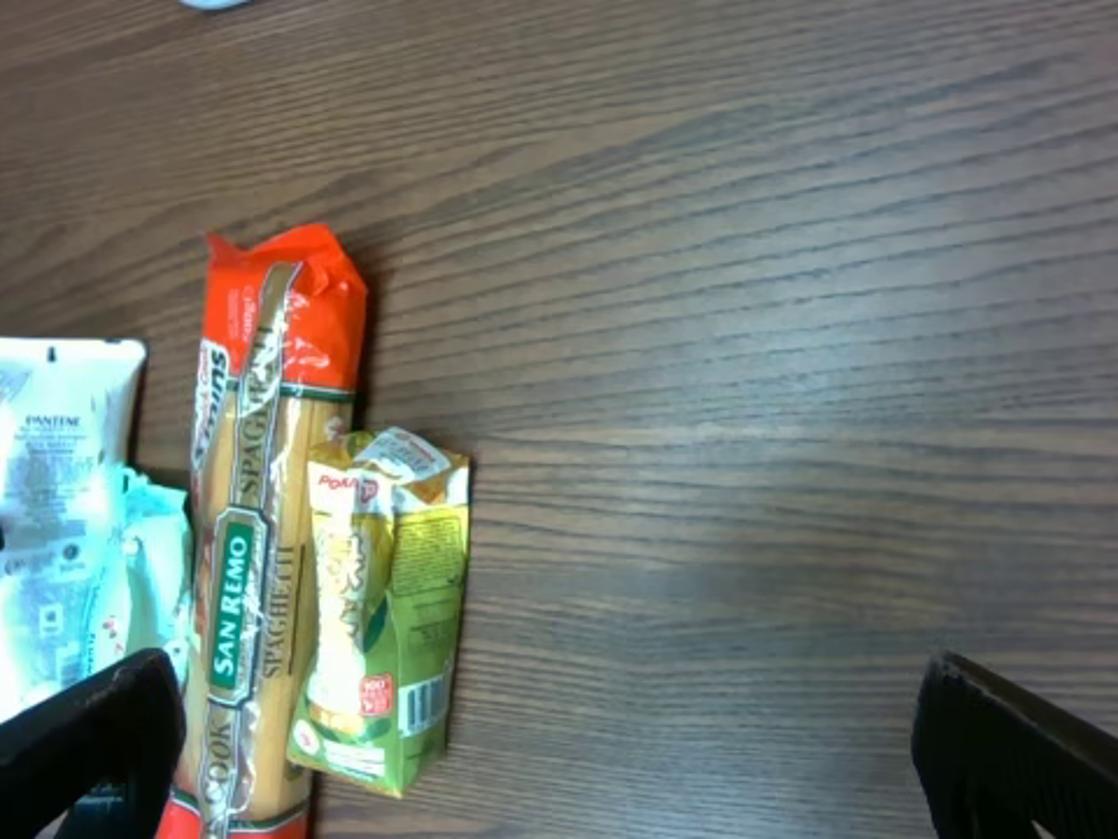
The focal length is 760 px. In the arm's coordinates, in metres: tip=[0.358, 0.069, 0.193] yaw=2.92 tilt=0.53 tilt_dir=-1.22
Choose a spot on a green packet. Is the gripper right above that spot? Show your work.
Green packet: pixel (390, 485)
Going straight down, the gripper lands at: (708, 513)
Gap right in the picture ≈ -0.114 m
Gap up in the picture ≈ 0.009 m
Picture right, in the arm's axes = (cos(yaw), sin(yaw)) = (cos(2.92), sin(2.92)) = (-0.976, 0.220)
Picture up, in the arm's axes = (-sin(yaw), cos(yaw)) = (-0.220, -0.976)
Move = gap right * picture right + gap up * picture up = -0.114 * (-0.976, 0.220) + 0.009 * (-0.220, -0.976) = (0.109, -0.034) m
New position = tip + move = (0.358, 0.069) + (0.109, -0.034) = (0.467, 0.035) m
Length of the move = sqrt(0.109^2 + (-0.034)^2) = 0.114 m
Lined up (within 0.02 m)? 0.114 >= 0.02, so no
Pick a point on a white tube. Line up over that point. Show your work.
White tube: pixel (52, 388)
Going straight down, the gripper lands at: (708, 513)
Gap right in the picture ≈ -0.292 m
Gap up in the picture ≈ 0.048 m
Picture right, in the arm's axes = (cos(yaw), sin(yaw)) = (cos(2.92), sin(2.92)) = (-0.976, 0.220)
Picture up, in the arm's axes = (-sin(yaw), cos(yaw)) = (-0.220, -0.976)
Move = gap right * picture right + gap up * picture up = -0.292 * (-0.976, 0.220) + 0.048 * (-0.220, -0.976) = (0.274, -0.111) m
New position = tip + move = (0.358, 0.069) + (0.274, -0.111) = (0.632, -0.042) m
Length of the move = sqrt(0.274^2 + (-0.111)^2) = 0.296 m
Lined up before the move (within 0.02 m)? 0.296 >= 0.02, so no
